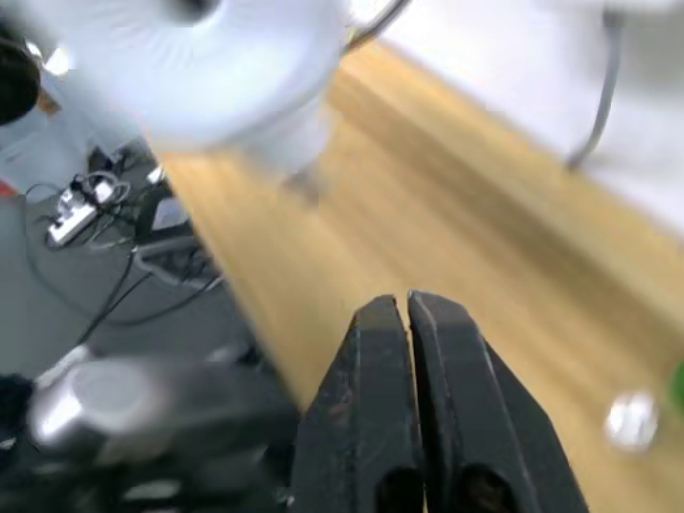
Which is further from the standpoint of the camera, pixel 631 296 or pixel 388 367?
pixel 631 296

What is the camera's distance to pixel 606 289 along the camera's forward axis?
13.70 inches

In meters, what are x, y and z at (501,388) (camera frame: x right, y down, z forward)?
(0.022, 0.018, 0.069)

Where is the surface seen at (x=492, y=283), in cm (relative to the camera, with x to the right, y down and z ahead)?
(11.1, 2.1, 37.2)

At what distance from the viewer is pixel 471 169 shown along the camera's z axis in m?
0.441

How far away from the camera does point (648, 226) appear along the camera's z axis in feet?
1.209

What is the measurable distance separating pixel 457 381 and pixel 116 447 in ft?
1.400

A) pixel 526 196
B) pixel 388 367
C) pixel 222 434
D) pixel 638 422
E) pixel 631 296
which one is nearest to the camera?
pixel 388 367

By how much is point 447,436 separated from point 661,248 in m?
0.366

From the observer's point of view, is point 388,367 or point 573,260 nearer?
point 388,367

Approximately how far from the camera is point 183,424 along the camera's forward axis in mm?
462

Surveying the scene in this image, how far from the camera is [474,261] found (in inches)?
15.17

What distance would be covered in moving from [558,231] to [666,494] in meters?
0.187

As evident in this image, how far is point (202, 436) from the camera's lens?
48.4 centimetres

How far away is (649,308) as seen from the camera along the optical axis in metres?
0.332

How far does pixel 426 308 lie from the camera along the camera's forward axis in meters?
0.083

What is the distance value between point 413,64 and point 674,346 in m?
0.379

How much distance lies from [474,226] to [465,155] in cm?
8.0

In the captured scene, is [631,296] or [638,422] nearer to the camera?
[638,422]

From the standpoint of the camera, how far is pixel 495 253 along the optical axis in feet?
1.262

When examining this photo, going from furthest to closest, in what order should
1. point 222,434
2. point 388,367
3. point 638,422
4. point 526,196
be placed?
point 222,434 → point 526,196 → point 638,422 → point 388,367

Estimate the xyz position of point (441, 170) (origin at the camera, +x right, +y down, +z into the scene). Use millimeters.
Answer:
(88, -75, 447)

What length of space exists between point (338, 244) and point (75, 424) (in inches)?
9.96
